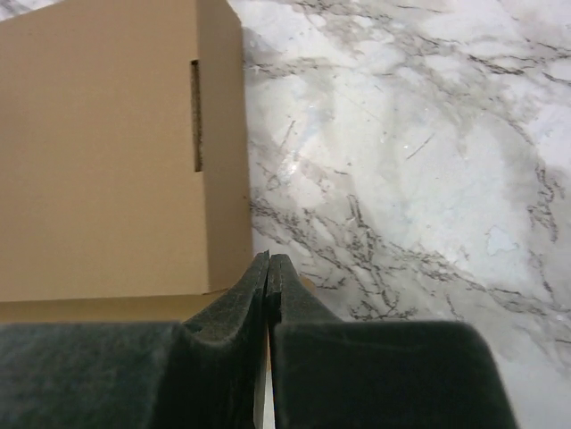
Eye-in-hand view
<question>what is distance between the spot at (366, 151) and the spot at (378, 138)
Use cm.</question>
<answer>Somewhere around 1.1 cm.</answer>
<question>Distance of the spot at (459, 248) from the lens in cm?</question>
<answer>Approximately 19.8 cm.</answer>
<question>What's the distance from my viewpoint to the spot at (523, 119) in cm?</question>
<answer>19.5 cm or so.</answer>
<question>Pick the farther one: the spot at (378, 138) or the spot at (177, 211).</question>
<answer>Looks like the spot at (378, 138).</answer>
